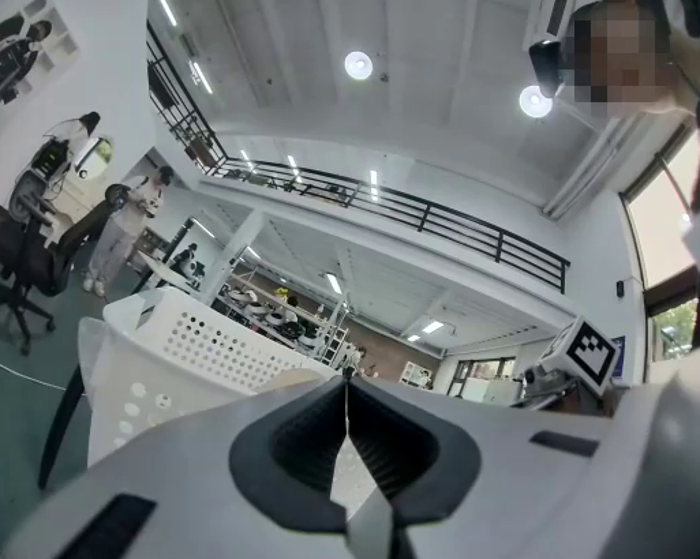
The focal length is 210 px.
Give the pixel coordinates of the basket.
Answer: (195, 348)
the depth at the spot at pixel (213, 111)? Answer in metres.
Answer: 4.27 m
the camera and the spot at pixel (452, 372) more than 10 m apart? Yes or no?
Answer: no
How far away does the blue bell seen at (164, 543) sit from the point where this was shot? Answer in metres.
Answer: no blue bell in view
